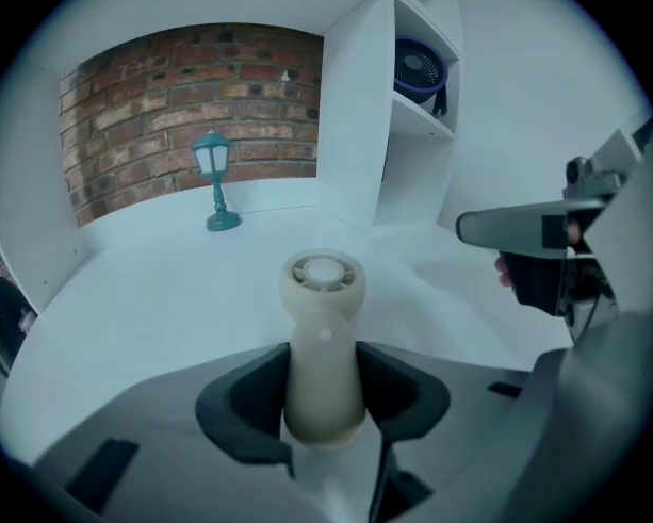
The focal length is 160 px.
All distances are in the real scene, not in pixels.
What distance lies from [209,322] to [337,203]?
35.3 cm

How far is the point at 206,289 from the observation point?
16.5 cm

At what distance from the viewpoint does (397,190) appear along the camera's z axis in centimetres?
51.2

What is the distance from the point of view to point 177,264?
7.63 inches

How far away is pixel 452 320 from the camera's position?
0.156m

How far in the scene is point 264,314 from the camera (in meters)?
0.149

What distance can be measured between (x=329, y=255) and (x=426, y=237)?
12.51 inches

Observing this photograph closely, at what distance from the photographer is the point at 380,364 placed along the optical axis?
0.076 metres

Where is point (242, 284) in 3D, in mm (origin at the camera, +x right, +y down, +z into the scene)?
(-101, 28, 179)

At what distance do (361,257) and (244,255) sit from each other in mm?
182

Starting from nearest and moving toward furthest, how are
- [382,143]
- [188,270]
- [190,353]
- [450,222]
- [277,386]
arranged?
[277,386] < [190,353] < [188,270] < [382,143] < [450,222]

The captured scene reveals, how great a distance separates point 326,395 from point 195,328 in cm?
13.4

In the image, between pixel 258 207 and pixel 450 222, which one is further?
pixel 450 222

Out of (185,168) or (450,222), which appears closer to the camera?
(185,168)

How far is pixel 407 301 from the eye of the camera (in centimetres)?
17.8

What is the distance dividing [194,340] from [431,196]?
0.592 metres

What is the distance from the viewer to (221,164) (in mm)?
237

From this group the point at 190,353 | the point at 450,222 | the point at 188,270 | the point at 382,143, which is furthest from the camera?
the point at 450,222

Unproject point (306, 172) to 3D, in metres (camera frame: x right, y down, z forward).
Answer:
(-0.067, -0.303, 0.501)

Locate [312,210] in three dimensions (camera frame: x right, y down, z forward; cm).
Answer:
(-3.8, -14.1, 43.0)

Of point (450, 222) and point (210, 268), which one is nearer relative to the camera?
point (210, 268)

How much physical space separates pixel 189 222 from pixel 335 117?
17.00 inches

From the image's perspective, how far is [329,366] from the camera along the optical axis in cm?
8.8
